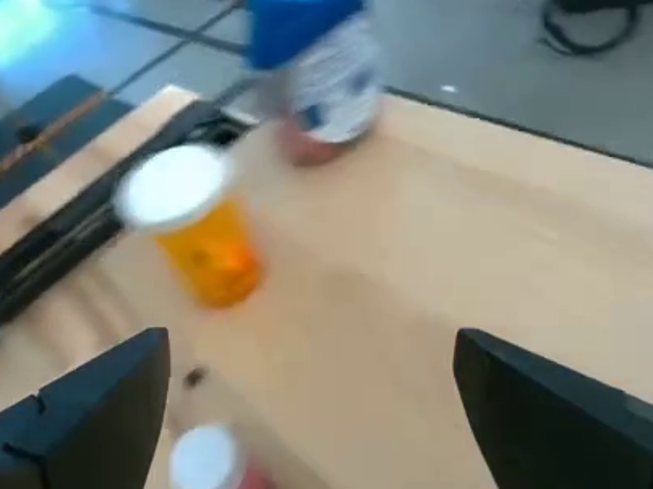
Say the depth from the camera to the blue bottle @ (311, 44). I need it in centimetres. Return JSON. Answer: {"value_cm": 25.3}
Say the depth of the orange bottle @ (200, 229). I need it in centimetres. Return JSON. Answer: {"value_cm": 22.1}
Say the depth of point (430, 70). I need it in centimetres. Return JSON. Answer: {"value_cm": 208.3}
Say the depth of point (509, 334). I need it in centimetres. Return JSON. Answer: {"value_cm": 21.4}
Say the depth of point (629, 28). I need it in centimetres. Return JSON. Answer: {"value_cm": 188.6}
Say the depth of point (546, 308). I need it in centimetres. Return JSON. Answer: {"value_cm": 21.8}
